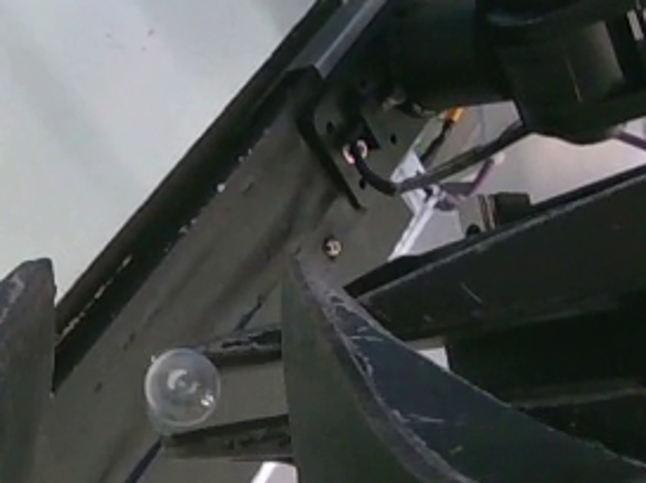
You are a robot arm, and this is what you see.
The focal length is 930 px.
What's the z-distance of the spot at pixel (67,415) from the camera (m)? The depth is 0.384m.
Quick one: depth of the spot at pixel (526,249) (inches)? 7.1in, roughly.
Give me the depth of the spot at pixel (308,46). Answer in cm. Around 50.9cm.
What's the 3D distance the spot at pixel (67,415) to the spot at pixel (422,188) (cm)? Roughly 25.9cm.
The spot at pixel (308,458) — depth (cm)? That's 10.5cm.
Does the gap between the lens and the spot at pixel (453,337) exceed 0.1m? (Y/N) Y
